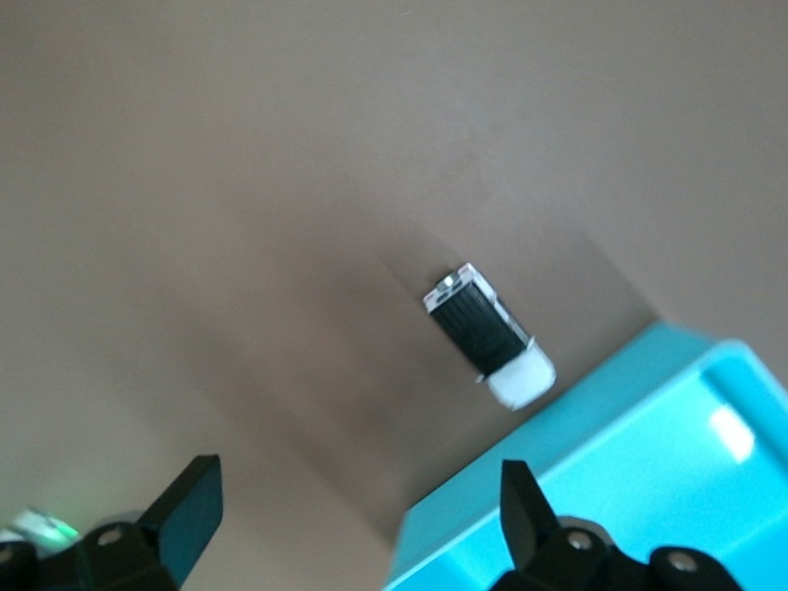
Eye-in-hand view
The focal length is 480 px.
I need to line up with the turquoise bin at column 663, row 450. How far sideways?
right by 25.2 cm

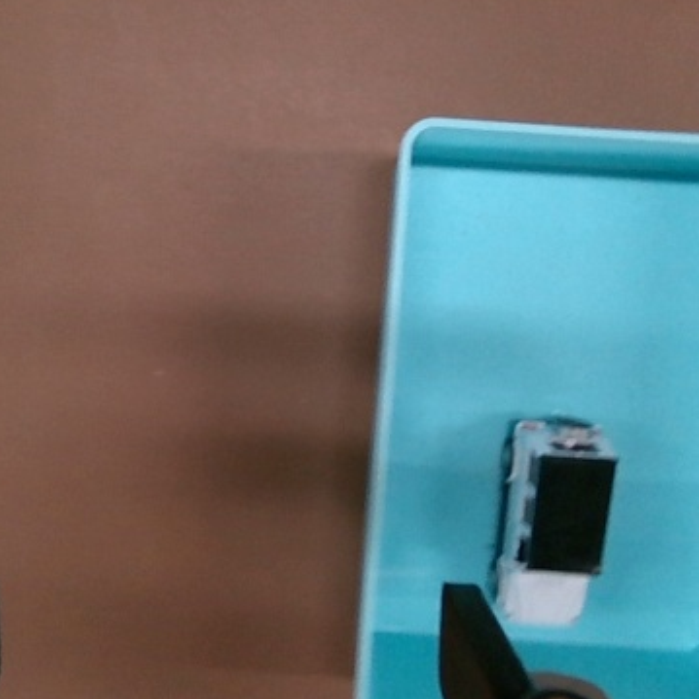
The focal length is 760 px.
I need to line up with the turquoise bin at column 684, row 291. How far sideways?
right by 25.8 cm

